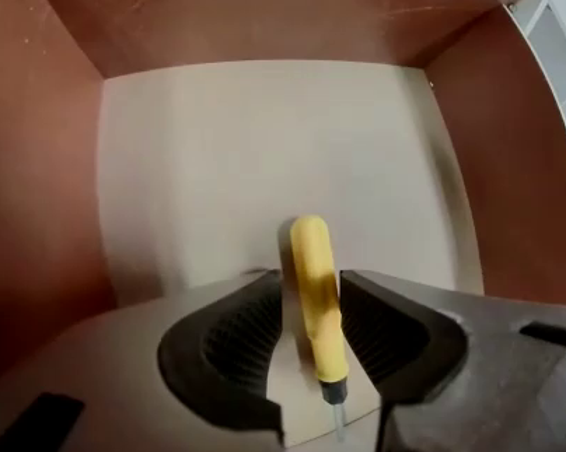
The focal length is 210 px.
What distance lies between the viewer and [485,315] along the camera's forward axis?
0.04 meters

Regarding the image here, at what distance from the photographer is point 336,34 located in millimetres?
88

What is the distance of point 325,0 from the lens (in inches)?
2.49

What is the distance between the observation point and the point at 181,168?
0.330 ft

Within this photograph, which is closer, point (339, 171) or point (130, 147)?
point (130, 147)

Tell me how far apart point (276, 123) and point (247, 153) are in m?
0.03

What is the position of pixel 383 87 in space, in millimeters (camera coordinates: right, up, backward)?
(75, 102, -124)

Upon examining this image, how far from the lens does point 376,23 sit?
0.258 ft

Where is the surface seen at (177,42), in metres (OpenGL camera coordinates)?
(-0.060, 0.090, -0.078)

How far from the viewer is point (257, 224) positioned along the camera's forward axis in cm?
11.1

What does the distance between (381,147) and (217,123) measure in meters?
0.11

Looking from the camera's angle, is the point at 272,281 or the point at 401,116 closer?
the point at 272,281

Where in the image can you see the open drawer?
[14,223]

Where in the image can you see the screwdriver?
(320, 307)

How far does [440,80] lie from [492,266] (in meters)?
0.18

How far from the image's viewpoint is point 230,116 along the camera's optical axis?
0.10 metres

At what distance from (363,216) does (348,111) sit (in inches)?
2.78

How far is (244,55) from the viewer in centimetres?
9.8
